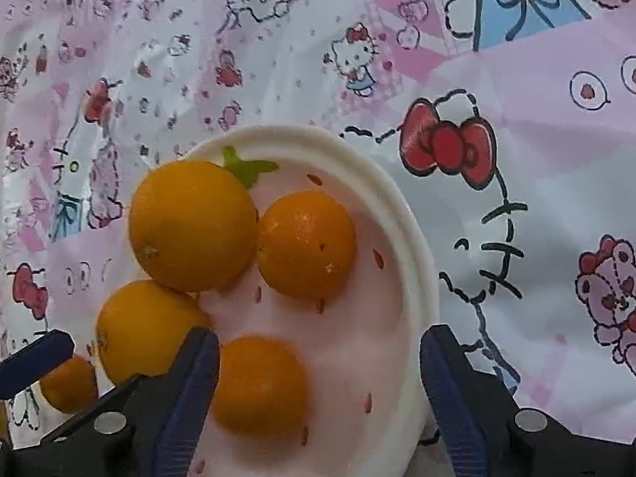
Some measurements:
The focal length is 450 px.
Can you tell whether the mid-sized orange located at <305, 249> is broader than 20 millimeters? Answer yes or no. Yes.
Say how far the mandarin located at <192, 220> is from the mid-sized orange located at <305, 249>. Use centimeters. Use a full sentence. The distance separating the mandarin located at <192, 220> and the mid-sized orange located at <305, 249> is roughly 5.6 centimeters.
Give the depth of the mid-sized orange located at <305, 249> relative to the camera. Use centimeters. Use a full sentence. Relative to the camera, the mid-sized orange located at <305, 249> sits at a depth of 16.4 centimeters.
